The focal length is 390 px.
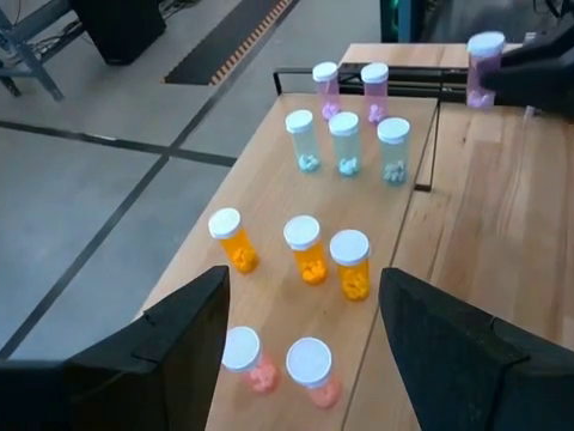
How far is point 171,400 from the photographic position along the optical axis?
0.060 m

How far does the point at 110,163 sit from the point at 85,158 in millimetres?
241

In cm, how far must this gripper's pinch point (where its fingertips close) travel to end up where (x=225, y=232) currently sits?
20.1

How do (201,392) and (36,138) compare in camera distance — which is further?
(36,138)

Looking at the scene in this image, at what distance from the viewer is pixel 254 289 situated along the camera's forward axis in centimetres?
33.2

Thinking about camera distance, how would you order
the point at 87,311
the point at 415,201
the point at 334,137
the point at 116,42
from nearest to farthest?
the point at 334,137 → the point at 415,201 → the point at 87,311 → the point at 116,42

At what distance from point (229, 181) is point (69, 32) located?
358.7cm

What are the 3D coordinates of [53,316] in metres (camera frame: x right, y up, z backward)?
(-1.032, -0.446, -1.662)

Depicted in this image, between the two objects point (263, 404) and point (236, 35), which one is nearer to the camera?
point (263, 404)

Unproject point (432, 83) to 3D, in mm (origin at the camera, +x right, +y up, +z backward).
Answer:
(254, 232, -685)

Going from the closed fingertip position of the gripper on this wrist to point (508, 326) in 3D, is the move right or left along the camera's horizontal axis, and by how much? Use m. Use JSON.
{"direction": "right", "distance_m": 0.035}

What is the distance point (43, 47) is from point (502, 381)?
13.269 ft

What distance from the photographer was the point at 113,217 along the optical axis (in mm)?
1998

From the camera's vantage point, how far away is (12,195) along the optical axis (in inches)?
91.98

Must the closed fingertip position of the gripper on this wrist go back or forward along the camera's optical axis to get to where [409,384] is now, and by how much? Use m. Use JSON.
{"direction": "back", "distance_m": 0.019}

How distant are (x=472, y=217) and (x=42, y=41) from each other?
388.3cm

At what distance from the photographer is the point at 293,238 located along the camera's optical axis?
284mm

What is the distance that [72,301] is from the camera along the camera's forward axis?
1698 millimetres

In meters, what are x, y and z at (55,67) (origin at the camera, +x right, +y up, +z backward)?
(-2.130, 1.358, -3.479)

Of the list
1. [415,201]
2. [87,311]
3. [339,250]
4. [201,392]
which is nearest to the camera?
[201,392]

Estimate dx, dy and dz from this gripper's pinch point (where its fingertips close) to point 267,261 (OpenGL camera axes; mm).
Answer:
(-25, -21, -238)

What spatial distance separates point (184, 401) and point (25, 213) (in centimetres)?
260.0

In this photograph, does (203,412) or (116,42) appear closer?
(203,412)

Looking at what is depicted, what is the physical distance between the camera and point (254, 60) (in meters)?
2.725

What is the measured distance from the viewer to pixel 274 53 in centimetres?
273.0

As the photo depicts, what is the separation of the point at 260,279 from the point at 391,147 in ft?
0.534

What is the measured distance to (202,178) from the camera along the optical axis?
2.036 metres
